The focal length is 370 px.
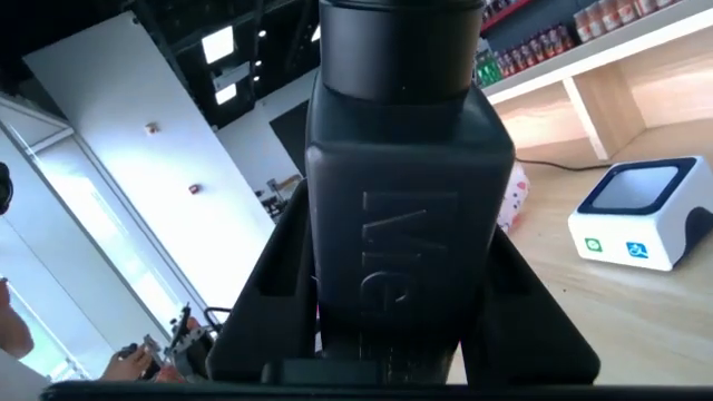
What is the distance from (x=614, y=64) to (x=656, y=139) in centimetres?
13.9

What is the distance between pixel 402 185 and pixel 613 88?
69.9 cm

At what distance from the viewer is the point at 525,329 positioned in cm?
7.1

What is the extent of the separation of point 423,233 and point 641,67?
704 millimetres

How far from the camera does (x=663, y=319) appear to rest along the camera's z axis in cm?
26.8

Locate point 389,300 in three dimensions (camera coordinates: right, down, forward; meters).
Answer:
(0.007, 0.021, 0.077)

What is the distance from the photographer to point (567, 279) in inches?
14.36

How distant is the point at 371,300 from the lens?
0.251 feet

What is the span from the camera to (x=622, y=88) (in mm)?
599

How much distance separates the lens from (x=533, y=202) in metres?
0.581

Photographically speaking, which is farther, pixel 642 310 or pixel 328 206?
pixel 642 310

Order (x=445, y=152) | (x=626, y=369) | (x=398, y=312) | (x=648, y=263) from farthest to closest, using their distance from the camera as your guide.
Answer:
(x=648, y=263) → (x=626, y=369) → (x=398, y=312) → (x=445, y=152)

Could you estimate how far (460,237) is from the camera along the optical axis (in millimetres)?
68

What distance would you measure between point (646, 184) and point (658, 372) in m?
0.203

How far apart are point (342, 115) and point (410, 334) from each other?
0.053 meters

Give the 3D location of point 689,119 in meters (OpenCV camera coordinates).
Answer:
(0.524, -0.129, 0.568)

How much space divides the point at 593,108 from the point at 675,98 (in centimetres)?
12.1

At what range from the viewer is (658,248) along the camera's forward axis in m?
0.309

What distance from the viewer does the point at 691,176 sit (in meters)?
0.341

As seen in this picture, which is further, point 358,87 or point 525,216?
point 525,216

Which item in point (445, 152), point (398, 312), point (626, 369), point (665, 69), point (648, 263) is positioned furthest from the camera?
point (665, 69)

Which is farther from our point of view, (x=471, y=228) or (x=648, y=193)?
(x=648, y=193)

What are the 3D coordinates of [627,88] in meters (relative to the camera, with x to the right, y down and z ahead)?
(0.456, -0.189, 0.603)
